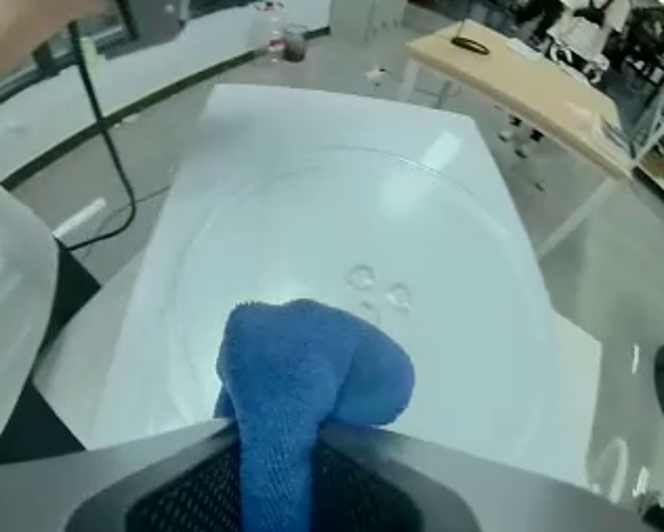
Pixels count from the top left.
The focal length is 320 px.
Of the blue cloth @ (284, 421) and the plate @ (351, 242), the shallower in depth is the blue cloth.
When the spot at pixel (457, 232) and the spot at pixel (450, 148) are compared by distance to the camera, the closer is the spot at pixel (457, 232).
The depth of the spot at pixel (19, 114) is 1.148 meters.
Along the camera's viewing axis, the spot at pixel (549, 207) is 1.872 meters out.
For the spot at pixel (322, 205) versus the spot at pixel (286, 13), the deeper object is the spot at pixel (286, 13).
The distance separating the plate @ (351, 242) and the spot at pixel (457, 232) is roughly 0.088 meters.
